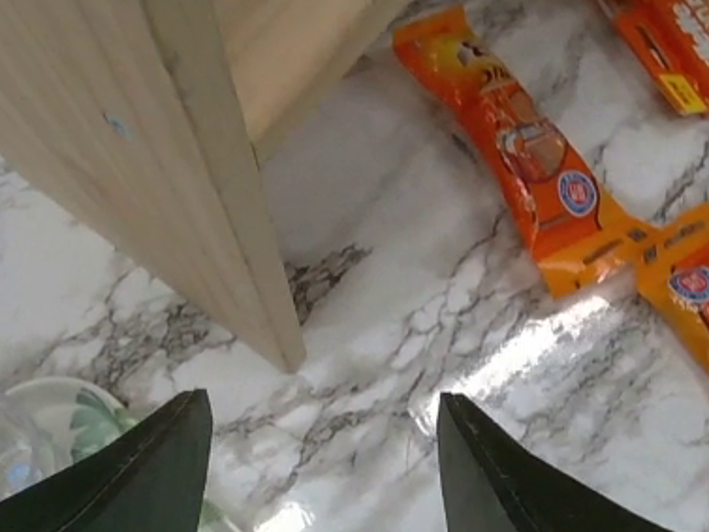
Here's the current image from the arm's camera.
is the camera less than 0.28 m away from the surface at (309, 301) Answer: No
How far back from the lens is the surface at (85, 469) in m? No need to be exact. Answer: The camera is separated from the surface at (85, 469) by 0.10 m.
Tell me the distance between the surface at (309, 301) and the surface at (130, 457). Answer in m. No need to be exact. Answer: In the real scene, the surface at (309, 301) and the surface at (130, 457) are separated by 0.29 m, point to point.
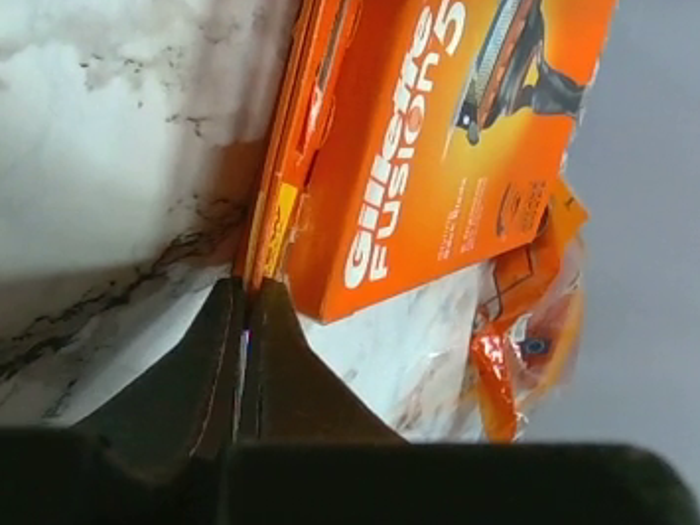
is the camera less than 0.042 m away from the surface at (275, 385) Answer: No
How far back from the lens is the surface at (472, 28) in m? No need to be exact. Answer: The camera is separated from the surface at (472, 28) by 0.17 m.
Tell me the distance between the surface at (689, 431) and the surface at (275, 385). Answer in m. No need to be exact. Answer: In the real scene, the surface at (689, 431) and the surface at (275, 385) are separated by 0.47 m, point to point.
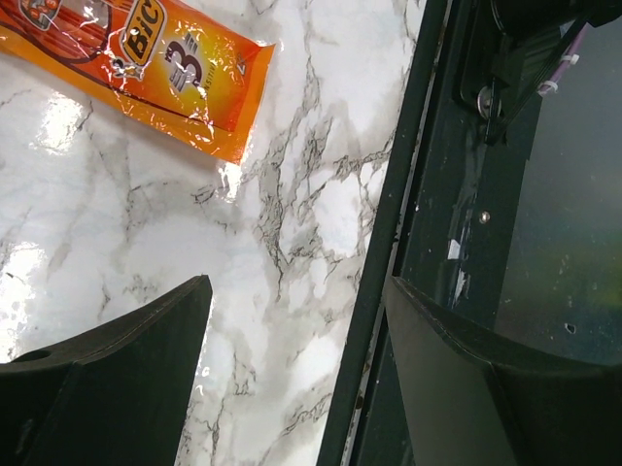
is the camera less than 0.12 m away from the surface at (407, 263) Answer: No
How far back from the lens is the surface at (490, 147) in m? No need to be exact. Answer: The camera is separated from the surface at (490, 147) by 0.34 m.
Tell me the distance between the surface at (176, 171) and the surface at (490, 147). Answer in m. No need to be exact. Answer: In the real scene, the surface at (176, 171) and the surface at (490, 147) are separated by 0.27 m, point to point.
